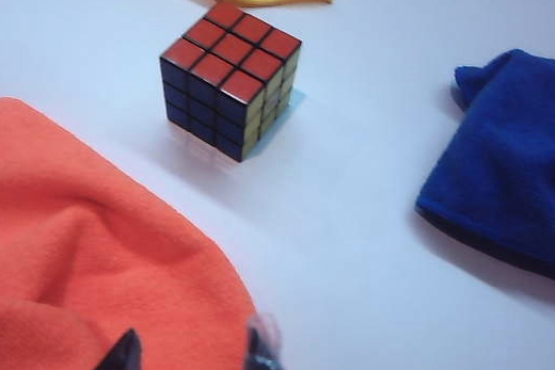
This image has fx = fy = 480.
required lateral move for the dark blue cloth @ (497, 192) = Right.
measured depth of the dark blue cloth @ (497, 192) = 24.6 centimeters.
